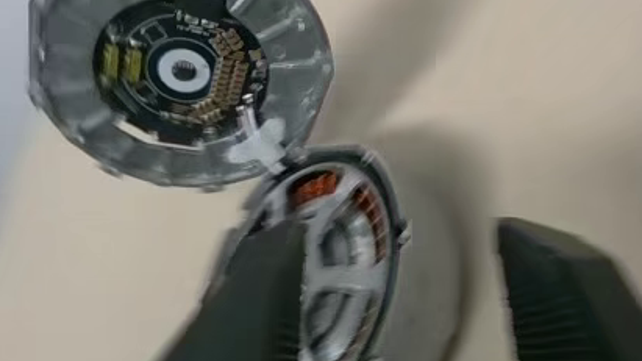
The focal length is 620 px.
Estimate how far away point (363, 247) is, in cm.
16.8
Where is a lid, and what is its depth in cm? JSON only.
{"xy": [181, 55], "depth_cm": 18.7}
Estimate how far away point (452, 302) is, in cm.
16.2
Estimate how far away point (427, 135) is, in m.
0.198
